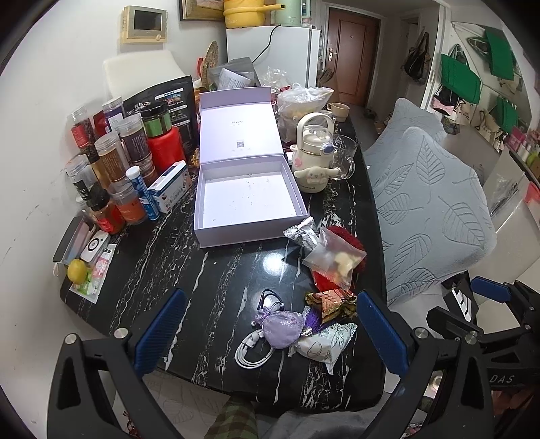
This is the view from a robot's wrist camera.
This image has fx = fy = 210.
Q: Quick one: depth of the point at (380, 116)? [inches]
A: 102.8 inches from the camera.
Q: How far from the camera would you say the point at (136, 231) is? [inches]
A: Estimated at 17.2 inches.
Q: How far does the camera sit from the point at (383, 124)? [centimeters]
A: 206.9 centimeters, roughly.
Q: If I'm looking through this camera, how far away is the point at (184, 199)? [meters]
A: Roughly 0.504 meters.
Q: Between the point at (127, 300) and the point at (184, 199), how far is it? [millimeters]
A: My estimate is 290 millimeters.
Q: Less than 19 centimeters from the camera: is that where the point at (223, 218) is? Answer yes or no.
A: No.
